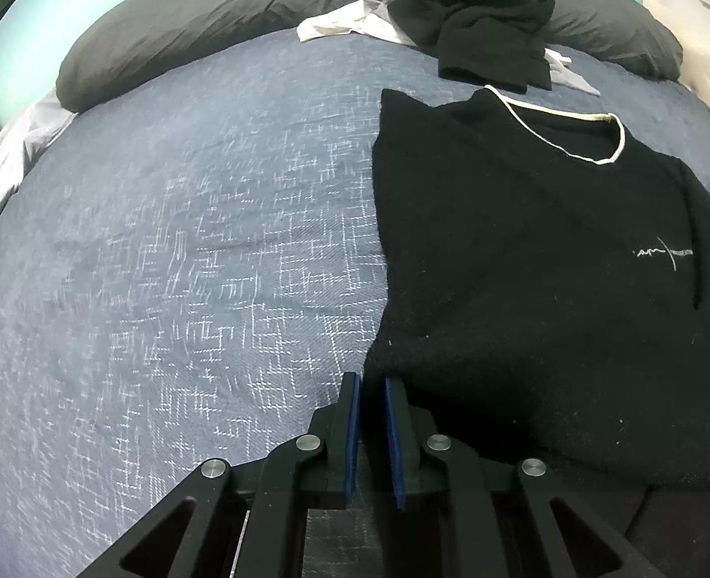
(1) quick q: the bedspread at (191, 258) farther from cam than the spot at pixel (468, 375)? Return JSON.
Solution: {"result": true}
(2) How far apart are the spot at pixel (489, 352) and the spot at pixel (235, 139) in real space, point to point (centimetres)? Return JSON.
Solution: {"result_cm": 26.1}
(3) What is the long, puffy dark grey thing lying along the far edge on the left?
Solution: A pillow.
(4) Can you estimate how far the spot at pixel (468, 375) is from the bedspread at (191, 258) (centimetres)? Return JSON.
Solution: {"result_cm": 17.1}
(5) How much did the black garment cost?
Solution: The photo can't tell me what it cost.
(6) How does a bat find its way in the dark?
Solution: Many bats make high-pitched calls and listen for the echoes bouncing off things around them.
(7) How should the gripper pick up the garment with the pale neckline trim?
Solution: Pinch a fold of the fabric firmly between the jaws and lift slowly so it doesn't slip or snag.
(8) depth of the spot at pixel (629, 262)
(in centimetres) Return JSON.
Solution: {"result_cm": 15.1}
